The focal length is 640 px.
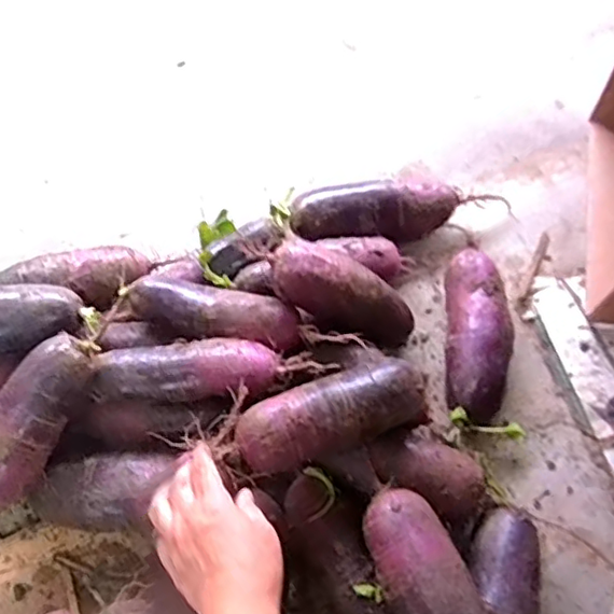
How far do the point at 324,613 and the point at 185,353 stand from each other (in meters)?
0.299

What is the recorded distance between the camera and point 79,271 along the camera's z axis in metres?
0.738

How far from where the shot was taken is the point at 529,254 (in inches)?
32.23

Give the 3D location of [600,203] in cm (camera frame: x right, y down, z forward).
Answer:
(36.3, -12.6, 83.0)

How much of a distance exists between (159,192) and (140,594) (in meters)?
0.530

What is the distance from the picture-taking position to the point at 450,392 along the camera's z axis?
69.3 centimetres

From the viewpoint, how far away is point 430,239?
2.729 feet

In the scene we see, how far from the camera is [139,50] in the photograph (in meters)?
1.008

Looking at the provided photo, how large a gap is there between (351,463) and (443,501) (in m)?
0.094

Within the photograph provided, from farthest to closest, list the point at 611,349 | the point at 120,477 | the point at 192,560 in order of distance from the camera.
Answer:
the point at 611,349
the point at 120,477
the point at 192,560

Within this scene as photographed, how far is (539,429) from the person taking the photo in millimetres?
715

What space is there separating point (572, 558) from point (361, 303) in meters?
0.337

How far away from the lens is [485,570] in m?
0.592

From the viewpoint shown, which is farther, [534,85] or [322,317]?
[534,85]

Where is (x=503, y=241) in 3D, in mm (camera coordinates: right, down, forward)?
(243, -78, 819)

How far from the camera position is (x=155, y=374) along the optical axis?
62.4 centimetres

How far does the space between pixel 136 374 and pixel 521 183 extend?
1.861ft

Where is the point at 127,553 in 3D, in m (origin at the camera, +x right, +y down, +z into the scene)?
(-0.193, 0.265, 0.656)

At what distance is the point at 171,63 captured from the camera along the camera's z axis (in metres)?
1.003

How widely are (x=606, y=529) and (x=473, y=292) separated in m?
0.282

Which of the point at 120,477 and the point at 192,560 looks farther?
the point at 120,477

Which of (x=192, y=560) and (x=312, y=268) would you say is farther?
(x=312, y=268)

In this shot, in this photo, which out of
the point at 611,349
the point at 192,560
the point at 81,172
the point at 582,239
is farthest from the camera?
the point at 81,172
